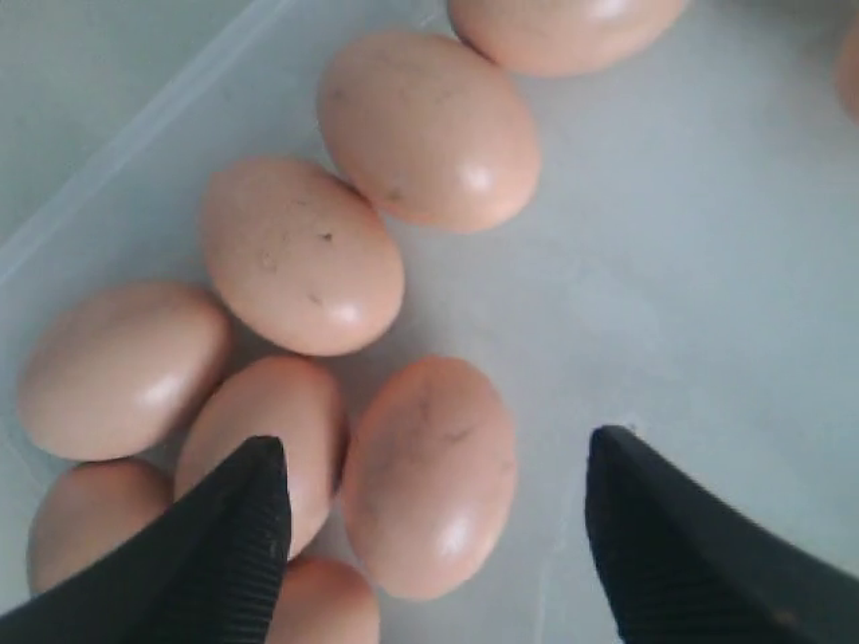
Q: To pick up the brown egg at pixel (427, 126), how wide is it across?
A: Roughly 0.057 m.
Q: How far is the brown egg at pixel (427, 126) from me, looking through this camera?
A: Roughly 0.150 m.
